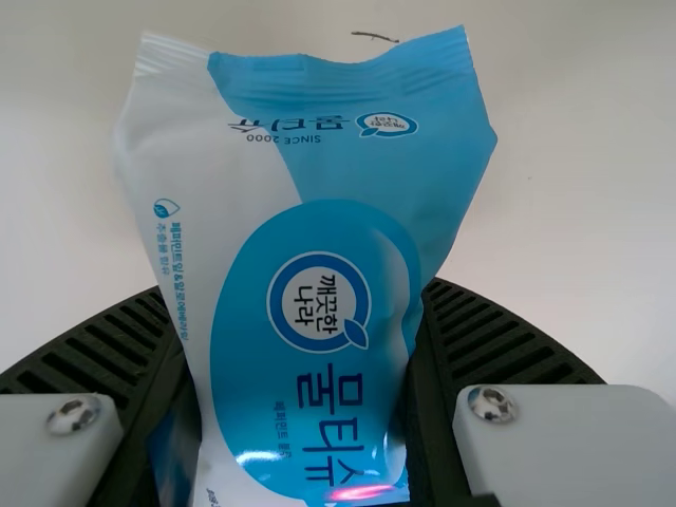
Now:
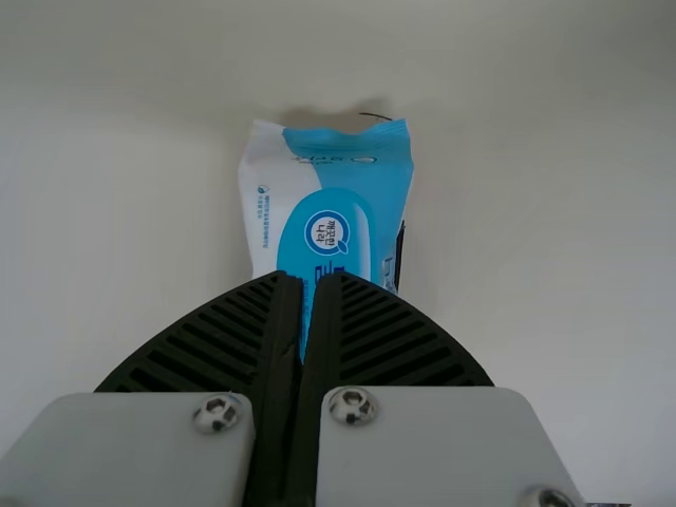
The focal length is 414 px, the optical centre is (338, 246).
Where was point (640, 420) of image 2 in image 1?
[642, 343]
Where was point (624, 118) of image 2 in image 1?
[655, 25]
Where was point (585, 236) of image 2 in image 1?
[602, 163]
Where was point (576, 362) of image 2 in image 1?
[585, 294]
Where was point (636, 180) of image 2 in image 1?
[660, 97]
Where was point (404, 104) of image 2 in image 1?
[407, 20]
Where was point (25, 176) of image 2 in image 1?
out of view
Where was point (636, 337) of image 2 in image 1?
[645, 264]
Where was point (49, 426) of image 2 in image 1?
on the gripper
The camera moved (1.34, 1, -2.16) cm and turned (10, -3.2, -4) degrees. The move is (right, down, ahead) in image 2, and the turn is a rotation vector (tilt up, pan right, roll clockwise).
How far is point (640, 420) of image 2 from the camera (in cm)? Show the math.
Same point in image 1: (642, 343)
Lens distortion: small
With the camera's turn undone = (642, 343) rotated by (-10, 3.2, 4) degrees = (690, 455)
Parallax in x = 690 − 640 = 50 px
Pixels from centre = 690 − 338 = 352 px
Depth = (focal length × move right − pixels from centre × move ahead) / parallax = (414 × 1.34 − 352 × (-2.16)) / 50 = (554.76 − (-760.32)) / 50 = 1315.08 / 50 = 26.3 cm
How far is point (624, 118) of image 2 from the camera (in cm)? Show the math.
Same point in image 1: (655, 25)
Lens distortion: small
With the camera's turn undone = (655, 25) rotated by (-10, 3.2, 4) degrees = (681, 125)
Parallax in x = 681 − 624 = 57 px
Pixels from centre = 681 − 338 = 343 px
Depth = (focal length × move right − pixels from centre × move ahead) / parallax = (414 × 1.34 − 343 × (-2.16)) / 57 = (554.76 − (-740.88)) / 57 = 1295.64 / 57 = 22.7 cm
